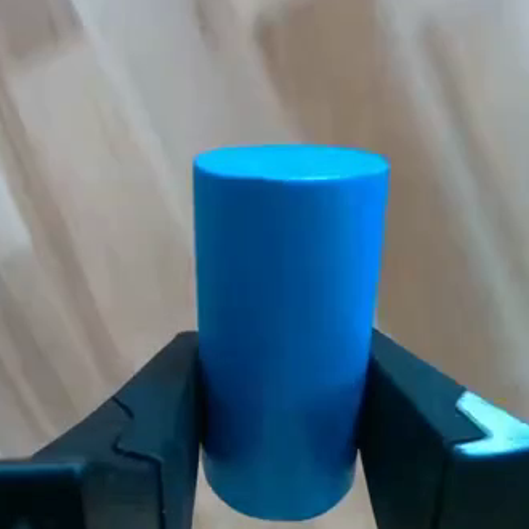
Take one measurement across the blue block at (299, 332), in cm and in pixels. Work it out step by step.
Actual span ≈ 2.8 cm
Edges: (199, 332), (371, 332)
Span in pixels = 371 − 199 = 172 px
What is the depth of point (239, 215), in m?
0.07
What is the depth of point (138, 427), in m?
0.07
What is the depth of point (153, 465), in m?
0.06
